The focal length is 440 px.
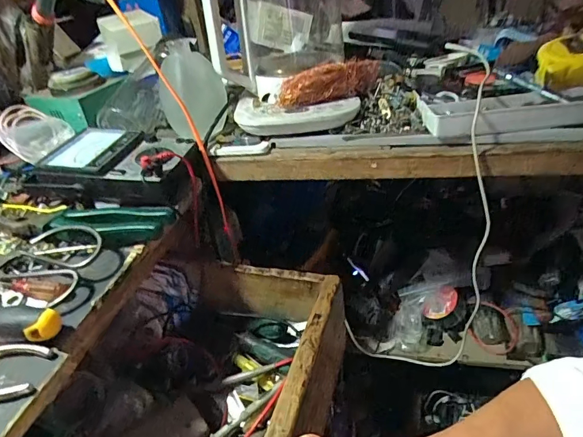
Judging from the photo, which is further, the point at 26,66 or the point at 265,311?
the point at 26,66

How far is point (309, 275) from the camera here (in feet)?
1.636

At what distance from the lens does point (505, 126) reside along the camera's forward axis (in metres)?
0.498

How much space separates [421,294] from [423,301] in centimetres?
1.5

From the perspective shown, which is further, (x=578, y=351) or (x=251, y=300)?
(x=578, y=351)

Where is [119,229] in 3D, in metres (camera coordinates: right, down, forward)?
(-0.173, 0.011, 0.442)

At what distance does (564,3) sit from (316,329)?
2326 mm

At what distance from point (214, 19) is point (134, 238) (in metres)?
0.300

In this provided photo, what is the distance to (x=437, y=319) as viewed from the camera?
75.7cm

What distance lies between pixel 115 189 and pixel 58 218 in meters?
0.068

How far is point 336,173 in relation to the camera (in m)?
0.550

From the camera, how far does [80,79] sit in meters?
0.638

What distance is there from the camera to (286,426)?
14.10 inches

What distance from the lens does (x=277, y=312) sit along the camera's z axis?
549 millimetres

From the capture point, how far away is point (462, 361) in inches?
28.65

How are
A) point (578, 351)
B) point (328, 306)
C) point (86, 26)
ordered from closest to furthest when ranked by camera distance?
point (328, 306)
point (578, 351)
point (86, 26)

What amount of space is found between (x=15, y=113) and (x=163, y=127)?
199mm

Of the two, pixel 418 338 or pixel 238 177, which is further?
pixel 418 338

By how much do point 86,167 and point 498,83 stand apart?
0.503m

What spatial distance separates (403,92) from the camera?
0.586m

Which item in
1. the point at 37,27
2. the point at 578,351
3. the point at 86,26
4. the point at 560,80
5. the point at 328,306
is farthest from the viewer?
the point at 86,26

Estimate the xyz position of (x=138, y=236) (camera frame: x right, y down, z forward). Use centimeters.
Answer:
(-15.6, 1.9, 44.8)

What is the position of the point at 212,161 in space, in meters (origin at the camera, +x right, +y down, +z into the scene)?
(-0.105, -0.076, 0.582)
